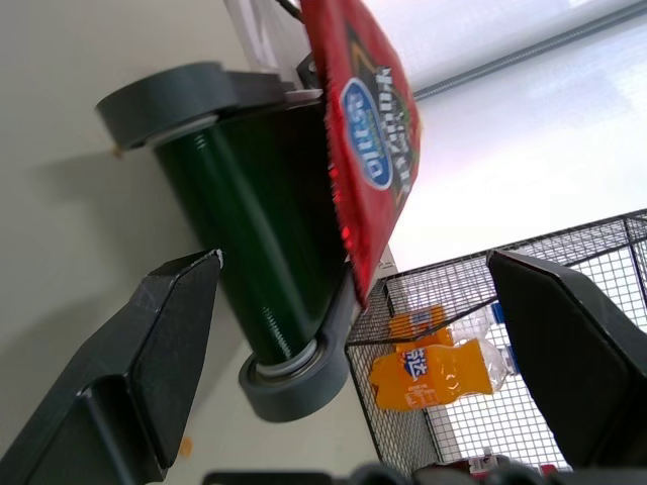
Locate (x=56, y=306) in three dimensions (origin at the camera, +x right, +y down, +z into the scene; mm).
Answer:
(-84, 20, 123)

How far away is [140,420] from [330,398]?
3.46 inches

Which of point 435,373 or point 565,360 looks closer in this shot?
point 565,360

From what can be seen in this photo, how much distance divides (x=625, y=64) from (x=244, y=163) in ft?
2.916

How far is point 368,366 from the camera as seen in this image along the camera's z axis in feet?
1.426

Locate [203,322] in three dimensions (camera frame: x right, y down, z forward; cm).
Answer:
(-2.8, 1.8, 9.2)

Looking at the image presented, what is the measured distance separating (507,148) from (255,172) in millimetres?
802

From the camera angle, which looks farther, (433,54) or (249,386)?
(433,54)

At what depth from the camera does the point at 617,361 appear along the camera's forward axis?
0.062 metres

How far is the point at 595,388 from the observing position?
6.6 centimetres

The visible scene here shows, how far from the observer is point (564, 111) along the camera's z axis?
30.07 inches

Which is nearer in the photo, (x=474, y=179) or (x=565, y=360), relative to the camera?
(x=565, y=360)

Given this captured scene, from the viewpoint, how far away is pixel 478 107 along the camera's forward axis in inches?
31.46

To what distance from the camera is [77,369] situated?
61 millimetres

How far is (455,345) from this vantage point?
45.9cm

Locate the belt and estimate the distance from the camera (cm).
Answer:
[257,253], 12.4 cm

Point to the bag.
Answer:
(368, 152)

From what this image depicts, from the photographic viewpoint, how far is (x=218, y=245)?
122 millimetres

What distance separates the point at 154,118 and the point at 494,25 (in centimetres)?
83.8
